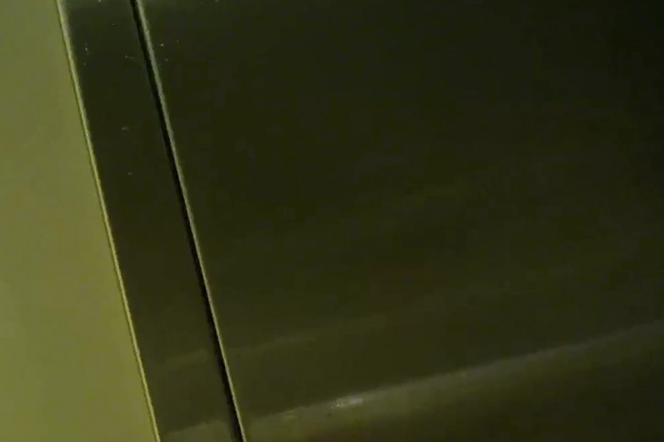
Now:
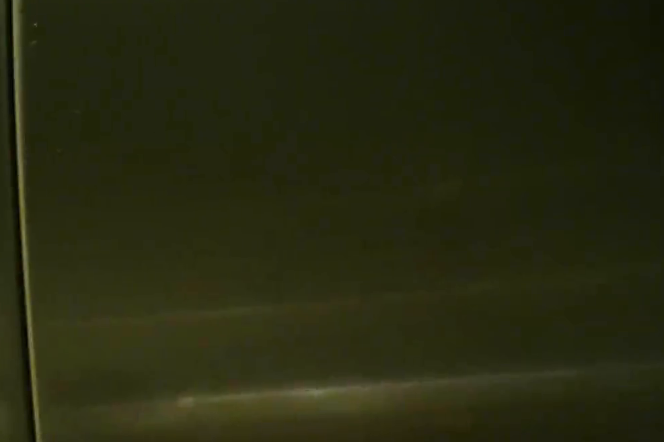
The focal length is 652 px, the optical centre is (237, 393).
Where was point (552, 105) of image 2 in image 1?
[548, 151]
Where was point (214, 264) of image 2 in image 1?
[341, 313]
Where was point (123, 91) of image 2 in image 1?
[257, 206]
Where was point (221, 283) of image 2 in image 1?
[348, 325]
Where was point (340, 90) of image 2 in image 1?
[400, 175]
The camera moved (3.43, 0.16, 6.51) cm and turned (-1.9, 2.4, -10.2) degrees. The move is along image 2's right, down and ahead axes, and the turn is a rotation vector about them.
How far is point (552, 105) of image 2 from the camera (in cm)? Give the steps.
In image 1: (548, 151)
Lens distortion: too large to triangulate
Depth ~ 16.3 cm
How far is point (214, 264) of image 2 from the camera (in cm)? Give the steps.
In image 1: (341, 313)
Lens distortion: small
With the camera's turn undone = (341, 313) rotated by (1.9, -2.4, 10.2) degrees = (328, 309)
Shift in x = 328 - 214 = 114 px
Pixels from centre = 328 - 237 = 91 px
Depth = (focal length * move right - pixels from centre * move ahead) / shift = (652 * 3.43 - 91 * 6.51) / 114 = (2236.36 - 592.41) / 114 = 1643.95 / 114 = 14.4 cm
